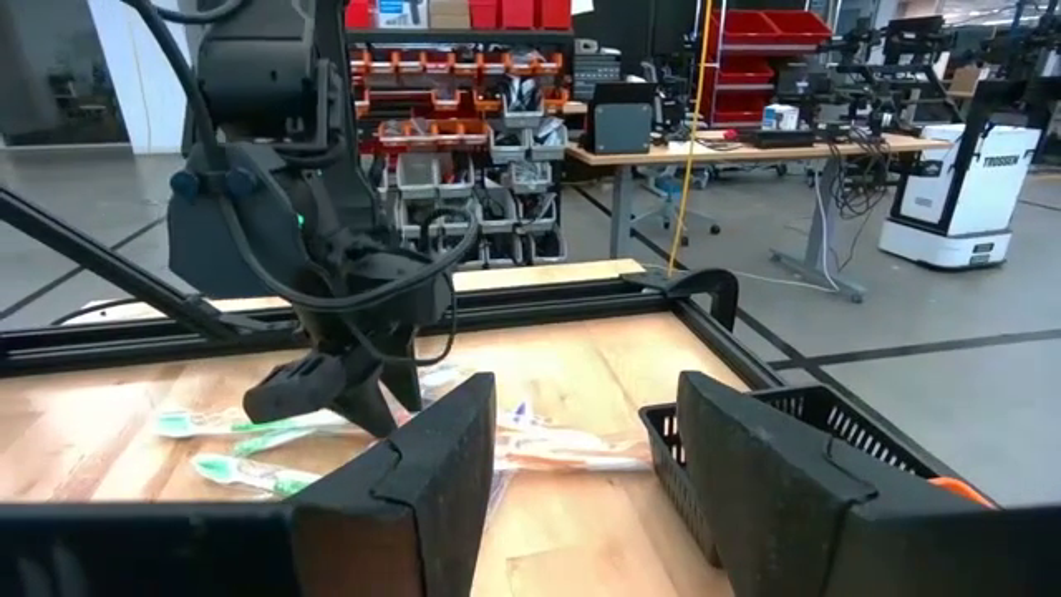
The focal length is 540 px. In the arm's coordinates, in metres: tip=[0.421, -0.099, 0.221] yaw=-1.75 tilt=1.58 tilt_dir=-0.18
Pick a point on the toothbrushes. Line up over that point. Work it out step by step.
Toothbrushes: at (251, 448)
Where the gripper would land: below the image
Gap right in the image ≈ -0.237 m
Gap up in the image ≈ 0.258 m
Image right, in the arm's axes = (cos(yaw), sin(yaw)) = (cos(-1.75), sin(-1.75)) = (-0.178, -0.984)
Image up, in the arm's axes = (-sin(yaw), cos(yaw)) = (0.984, -0.178)
Move = gap right × image right + gap up × image up = -0.237 × (-0.178, -0.984) + 0.258 × (0.984, -0.178) = (0.296, 0.187) m
Goal = tip + move = (0.421, -0.099) + (0.296, 0.187) = (0.717, 0.088) m
Length of the move = √(0.296² + 0.187²) = 0.350 m
Already lined up (within 0.02 m)? 0.350 ≥ 0.02, so no
